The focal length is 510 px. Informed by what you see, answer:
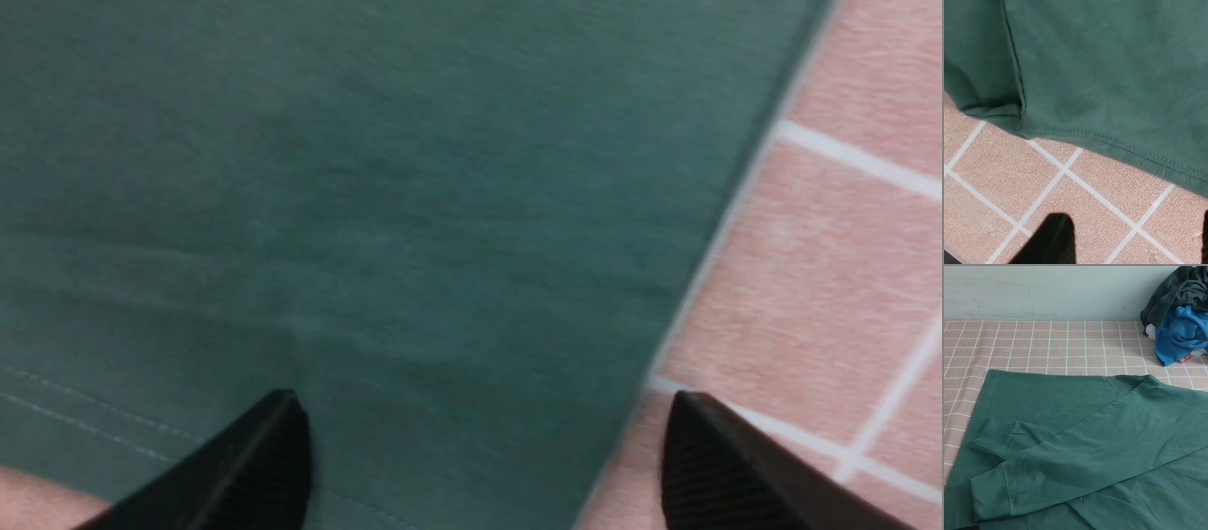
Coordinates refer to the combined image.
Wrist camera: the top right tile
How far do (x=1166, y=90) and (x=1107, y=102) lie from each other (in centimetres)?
3.0

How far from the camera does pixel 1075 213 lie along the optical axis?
275 mm

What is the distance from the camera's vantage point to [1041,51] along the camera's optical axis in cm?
26.3

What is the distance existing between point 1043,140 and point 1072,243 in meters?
0.160

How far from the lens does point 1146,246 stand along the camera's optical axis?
270 millimetres

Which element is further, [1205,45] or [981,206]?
[981,206]

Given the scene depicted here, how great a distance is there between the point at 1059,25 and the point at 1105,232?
111mm

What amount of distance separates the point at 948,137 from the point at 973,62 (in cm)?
4.4

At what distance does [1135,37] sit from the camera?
253mm

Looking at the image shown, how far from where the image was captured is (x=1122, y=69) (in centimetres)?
25.6

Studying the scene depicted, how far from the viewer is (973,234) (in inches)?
11.41

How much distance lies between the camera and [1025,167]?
0.276m

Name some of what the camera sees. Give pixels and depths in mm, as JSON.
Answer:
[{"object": "stitched hem", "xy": [1199, 174], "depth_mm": 257}]

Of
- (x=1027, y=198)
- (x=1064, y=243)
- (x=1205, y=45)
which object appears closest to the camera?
(x=1064, y=243)

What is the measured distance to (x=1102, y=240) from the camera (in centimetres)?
27.5

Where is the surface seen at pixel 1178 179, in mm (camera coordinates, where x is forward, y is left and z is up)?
(260, -53, -25)

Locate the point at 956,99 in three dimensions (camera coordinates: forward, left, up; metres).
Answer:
(0.275, 0.063, 0.017)

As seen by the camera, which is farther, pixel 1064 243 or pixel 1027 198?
pixel 1027 198
